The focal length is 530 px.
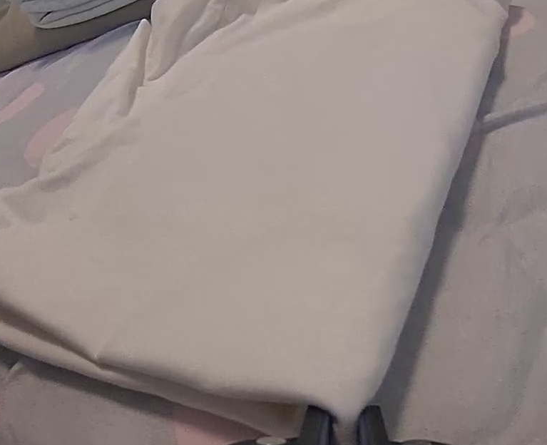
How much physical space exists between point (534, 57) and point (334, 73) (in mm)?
127

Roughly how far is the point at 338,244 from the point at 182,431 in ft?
0.29

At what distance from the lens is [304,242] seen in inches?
7.34

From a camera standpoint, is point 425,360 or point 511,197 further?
point 511,197

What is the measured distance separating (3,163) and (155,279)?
13.43 inches

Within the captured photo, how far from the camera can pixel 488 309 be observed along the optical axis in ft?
0.61

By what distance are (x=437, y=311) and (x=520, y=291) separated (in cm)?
3.3

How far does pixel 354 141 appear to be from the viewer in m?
0.22

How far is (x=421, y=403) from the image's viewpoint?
171mm

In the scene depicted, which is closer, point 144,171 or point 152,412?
point 152,412

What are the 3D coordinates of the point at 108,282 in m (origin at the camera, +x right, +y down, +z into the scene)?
(-0.067, 0.023, 0.209)

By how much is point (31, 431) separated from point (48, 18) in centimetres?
55.2

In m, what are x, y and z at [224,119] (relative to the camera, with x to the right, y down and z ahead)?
(-0.025, -0.052, 0.265)

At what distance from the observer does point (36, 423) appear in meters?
0.23

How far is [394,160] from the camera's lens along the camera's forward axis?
20.5 cm

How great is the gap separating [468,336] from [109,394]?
0.15 meters

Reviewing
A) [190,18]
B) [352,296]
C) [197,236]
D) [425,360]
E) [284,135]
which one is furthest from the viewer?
[190,18]

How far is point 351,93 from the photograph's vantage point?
0.24m

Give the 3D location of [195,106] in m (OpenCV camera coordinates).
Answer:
(-0.043, -0.063, 0.284)

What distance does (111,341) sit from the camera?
185 mm

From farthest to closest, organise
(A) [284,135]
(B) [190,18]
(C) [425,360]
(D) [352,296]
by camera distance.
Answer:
1. (B) [190,18]
2. (A) [284,135]
3. (C) [425,360]
4. (D) [352,296]

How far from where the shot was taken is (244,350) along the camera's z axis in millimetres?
159
